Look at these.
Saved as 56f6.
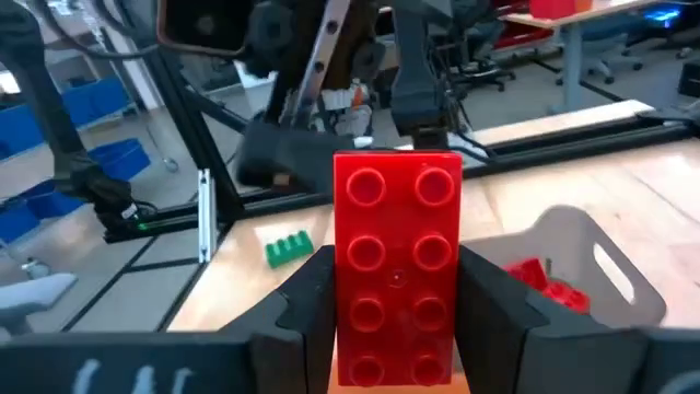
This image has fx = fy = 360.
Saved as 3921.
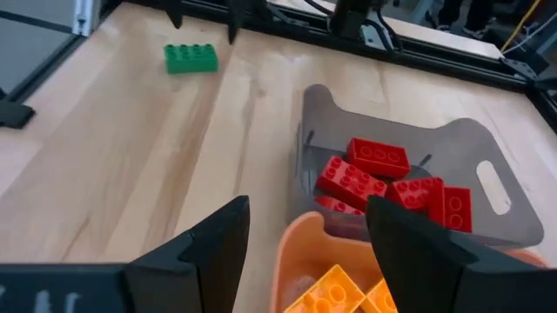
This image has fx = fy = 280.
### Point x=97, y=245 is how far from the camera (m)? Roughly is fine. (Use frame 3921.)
0.2

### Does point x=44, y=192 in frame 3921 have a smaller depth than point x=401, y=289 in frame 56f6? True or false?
false

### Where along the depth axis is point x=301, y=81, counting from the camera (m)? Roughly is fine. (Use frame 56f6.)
0.2

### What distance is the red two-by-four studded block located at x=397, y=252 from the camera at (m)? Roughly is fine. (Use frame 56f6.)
0.1

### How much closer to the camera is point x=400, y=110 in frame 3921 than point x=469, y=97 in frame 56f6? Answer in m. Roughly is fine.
2.9

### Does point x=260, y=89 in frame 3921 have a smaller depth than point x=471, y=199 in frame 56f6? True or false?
true

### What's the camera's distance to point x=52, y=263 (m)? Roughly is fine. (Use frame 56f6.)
2.7

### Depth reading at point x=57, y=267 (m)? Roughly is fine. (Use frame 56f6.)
2.6

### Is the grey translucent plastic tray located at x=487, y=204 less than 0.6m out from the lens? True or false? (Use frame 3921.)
true

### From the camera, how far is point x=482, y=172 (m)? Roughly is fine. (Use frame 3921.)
0.3

